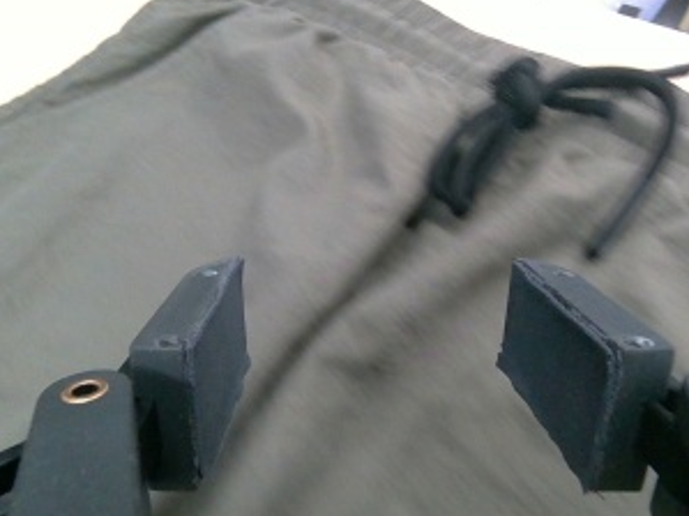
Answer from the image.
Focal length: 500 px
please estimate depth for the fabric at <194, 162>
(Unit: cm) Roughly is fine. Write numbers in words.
twenty-two centimetres

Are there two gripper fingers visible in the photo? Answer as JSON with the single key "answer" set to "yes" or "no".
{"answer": "yes"}

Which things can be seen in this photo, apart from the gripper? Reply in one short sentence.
A grey-green garment with a tied black drawstring lies on a white surface.

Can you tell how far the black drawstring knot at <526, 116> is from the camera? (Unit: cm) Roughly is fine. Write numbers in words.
twenty-one centimetres

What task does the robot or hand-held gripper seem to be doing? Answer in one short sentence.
It seems to be getting ready to grasp or handle a piece of clothing.

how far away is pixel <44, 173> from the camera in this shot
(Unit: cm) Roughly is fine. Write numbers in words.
twenty-three centimetres

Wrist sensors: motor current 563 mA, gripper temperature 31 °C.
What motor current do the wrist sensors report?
563 mA

